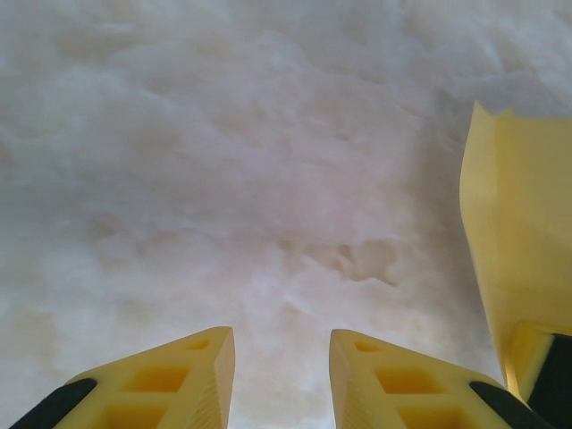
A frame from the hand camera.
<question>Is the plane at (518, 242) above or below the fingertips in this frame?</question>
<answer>above</answer>
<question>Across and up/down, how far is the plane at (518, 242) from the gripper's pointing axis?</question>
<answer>right: 13.8cm, down: 3.1cm</answer>
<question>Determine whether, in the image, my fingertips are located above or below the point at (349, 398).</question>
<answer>above</answer>
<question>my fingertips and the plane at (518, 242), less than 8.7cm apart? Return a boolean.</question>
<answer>false</answer>
